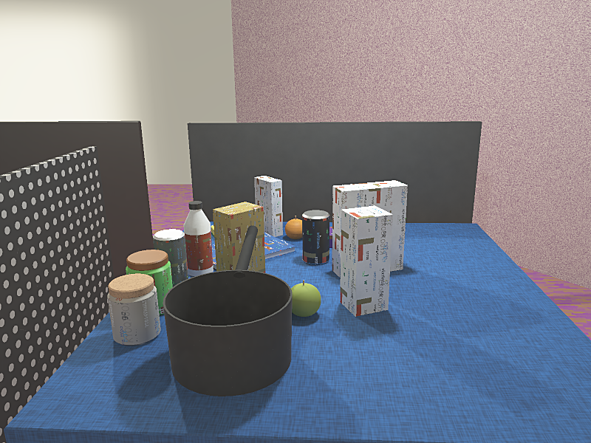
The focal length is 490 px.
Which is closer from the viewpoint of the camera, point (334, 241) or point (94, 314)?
point (334, 241)

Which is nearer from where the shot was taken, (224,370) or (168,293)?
(224,370)

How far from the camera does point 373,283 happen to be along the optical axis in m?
0.923

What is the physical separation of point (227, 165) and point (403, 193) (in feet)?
2.202

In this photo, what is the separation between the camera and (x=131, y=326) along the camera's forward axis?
82.2 centimetres

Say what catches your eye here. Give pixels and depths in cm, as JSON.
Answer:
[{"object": "bottle", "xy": [198, 241], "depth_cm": 109.7}, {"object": "box", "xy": [234, 234], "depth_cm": 100.6}, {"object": "pot", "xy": [230, 346], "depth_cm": 68.1}]

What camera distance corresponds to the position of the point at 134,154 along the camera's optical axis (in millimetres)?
2604

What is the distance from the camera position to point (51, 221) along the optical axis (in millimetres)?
1251

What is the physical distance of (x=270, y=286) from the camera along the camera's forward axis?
0.841 m

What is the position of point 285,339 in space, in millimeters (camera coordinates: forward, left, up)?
(741, 15, -179)

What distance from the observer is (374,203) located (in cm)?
107.1

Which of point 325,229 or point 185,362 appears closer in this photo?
point 185,362

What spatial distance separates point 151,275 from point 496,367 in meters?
0.614

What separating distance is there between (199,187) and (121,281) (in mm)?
778

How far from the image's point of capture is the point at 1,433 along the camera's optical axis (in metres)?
1.065

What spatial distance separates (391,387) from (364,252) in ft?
0.848

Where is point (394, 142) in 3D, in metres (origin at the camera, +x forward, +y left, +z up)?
(1.508, -0.307, 0.246)

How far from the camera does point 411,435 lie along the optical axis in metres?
0.626
